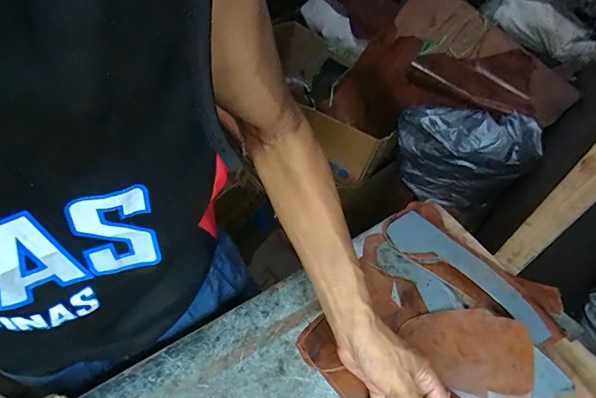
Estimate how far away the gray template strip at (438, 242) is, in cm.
49.9
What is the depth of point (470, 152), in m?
1.145
